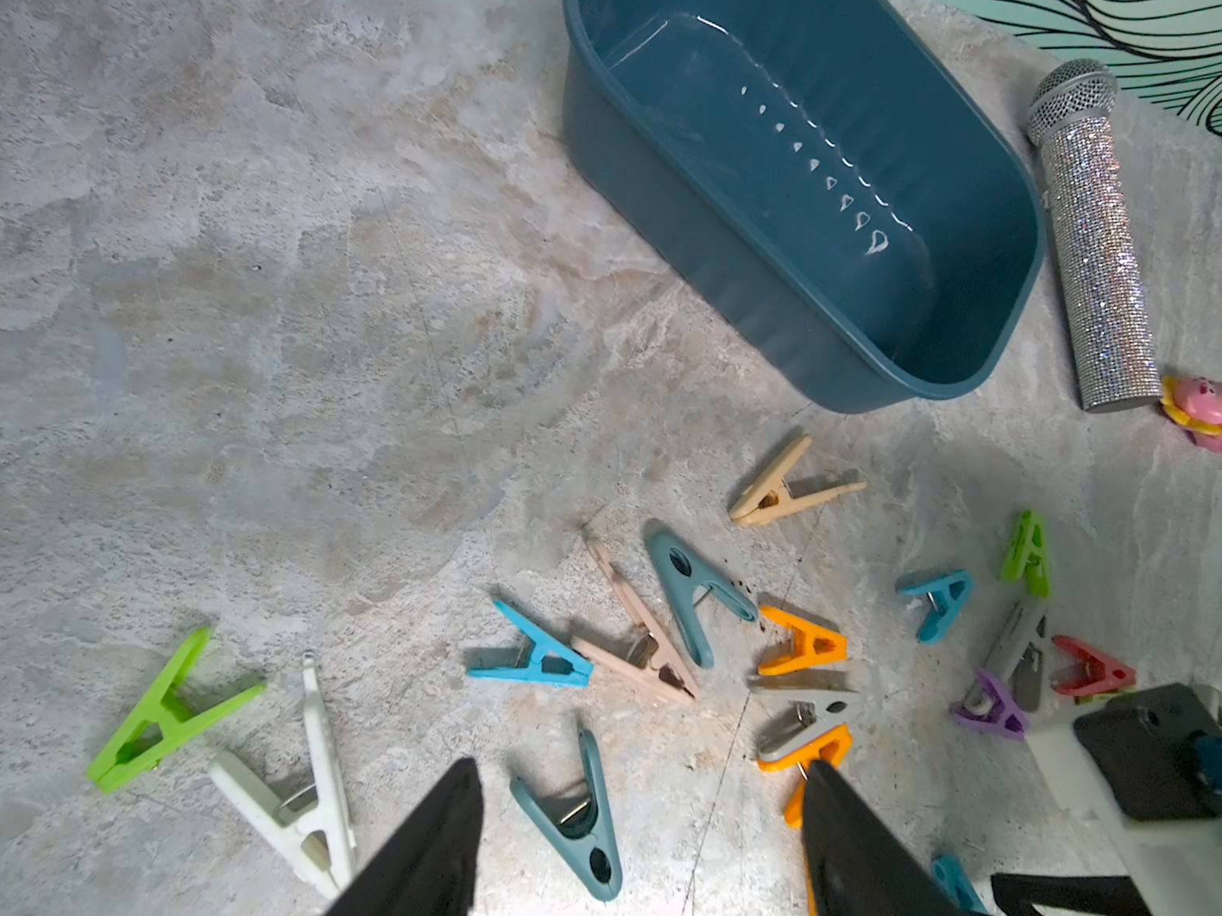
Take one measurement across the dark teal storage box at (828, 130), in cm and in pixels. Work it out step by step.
Real size ≈ 16.8 cm
Edge pixels: (684, 275), (918, 41)
Size in the image = sqrt((918 - 684)^2 + (275 - 41)^2) = 331 px
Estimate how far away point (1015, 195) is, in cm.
28.2
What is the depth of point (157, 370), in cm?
19.2
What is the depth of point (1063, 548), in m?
0.33
